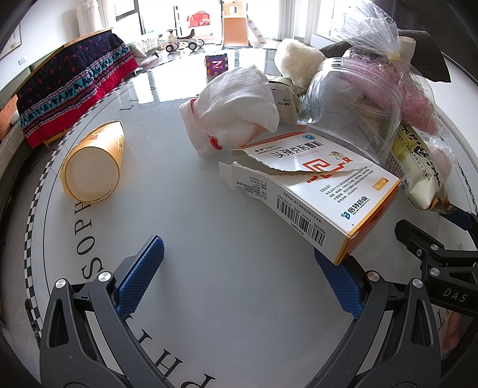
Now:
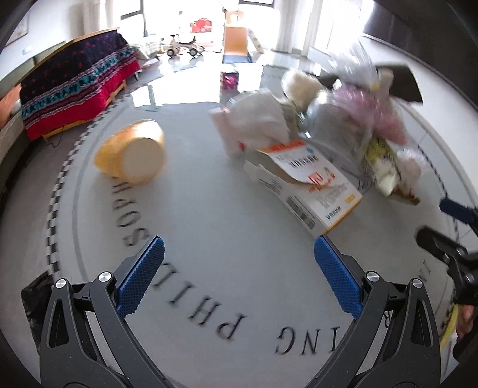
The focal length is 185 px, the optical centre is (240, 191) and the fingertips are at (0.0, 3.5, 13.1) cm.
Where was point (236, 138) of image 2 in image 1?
[207, 130]
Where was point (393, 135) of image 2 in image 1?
[423, 120]
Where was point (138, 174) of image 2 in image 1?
[92, 191]
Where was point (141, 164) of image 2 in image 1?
[94, 179]
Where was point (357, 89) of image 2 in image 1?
[372, 59]
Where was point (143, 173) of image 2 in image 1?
[97, 189]
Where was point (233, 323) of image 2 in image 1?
[199, 384]
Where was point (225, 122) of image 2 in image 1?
[192, 110]
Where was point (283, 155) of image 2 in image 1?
[268, 147]
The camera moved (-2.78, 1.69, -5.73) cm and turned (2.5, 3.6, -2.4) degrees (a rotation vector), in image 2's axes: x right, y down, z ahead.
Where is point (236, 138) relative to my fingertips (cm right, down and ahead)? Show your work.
Same point in image 1: (207, 130)
Lens distortion: small
Corrected for the turn = (207, 130) rotated by (-2.5, -3.6, 2.4) degrees = (198, 137)
Disparity in x = 198 - 236 = -38 px
Pixels from centre = 198 - 240 = -42 px
Depth = (focal length * move right - pixels from centre * move ahead) / disparity = (185 * (-2.78) - (-42) * (-5.73)) / (-38) = (-514.3 - 240.66) / (-38) = -754.96 / (-38) = 19.9 cm
Right of the camera ~ -0.4 cm
Down from the camera ~ -5.9 cm
Offset = (right, down, depth) - fingertips = (-0.4, -5.9, 19.9) - (0.0, 3.5, 13.1) = (-0.4, -9.4, 6.8) cm
Between the fingers? no
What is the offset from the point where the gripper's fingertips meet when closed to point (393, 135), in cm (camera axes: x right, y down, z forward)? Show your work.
Same point in image 1: (423, 120)
Lens distortion: too large to triangulate
Estimated depth ~ 16.7 cm
Right of the camera ~ 19.6 cm
Down from the camera ~ -7.2 cm
Offset = (right, down, depth) - fingertips = (19.6, -7.2, 16.7) - (0.0, 3.5, 13.1) = (19.6, -10.7, 3.6) cm
Between the fingers? no
